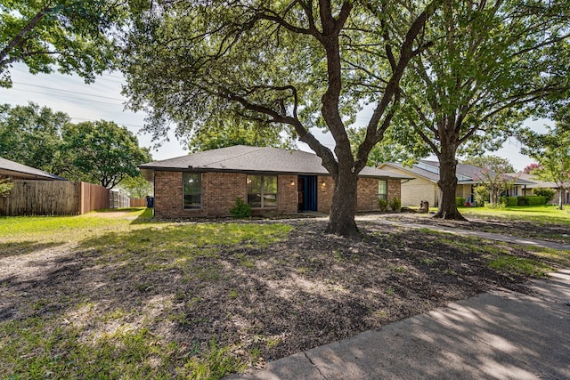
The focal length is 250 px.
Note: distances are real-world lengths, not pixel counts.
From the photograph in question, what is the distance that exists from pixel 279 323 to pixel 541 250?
716 cm

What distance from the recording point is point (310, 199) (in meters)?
15.4

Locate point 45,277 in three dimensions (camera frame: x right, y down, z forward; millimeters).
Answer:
(-3777, 1379, 3977)

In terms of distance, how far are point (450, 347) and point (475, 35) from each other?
639cm

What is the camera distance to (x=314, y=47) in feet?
29.7

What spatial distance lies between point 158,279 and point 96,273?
1.20 metres

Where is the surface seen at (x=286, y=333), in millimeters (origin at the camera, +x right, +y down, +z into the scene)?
(13, 1405, 2467)

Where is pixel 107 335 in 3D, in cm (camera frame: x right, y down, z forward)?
(-168, 138, 238)

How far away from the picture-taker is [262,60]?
8.45m

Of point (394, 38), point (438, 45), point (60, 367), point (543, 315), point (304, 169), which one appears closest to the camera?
point (60, 367)

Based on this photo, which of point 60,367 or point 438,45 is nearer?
point 60,367

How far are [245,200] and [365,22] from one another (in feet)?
29.6

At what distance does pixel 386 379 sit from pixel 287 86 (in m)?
8.07

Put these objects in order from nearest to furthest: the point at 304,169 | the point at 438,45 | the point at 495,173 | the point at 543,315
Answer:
the point at 543,315, the point at 438,45, the point at 304,169, the point at 495,173

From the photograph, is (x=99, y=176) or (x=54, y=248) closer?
(x=54, y=248)

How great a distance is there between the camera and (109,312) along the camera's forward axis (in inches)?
110

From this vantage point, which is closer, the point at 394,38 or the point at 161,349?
the point at 161,349

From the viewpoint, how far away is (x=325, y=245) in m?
5.93

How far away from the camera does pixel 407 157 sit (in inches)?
663

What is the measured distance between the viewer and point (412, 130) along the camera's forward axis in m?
13.4

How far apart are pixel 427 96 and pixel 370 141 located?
180 centimetres

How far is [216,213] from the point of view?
484 inches

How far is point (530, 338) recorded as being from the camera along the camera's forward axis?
2455 mm
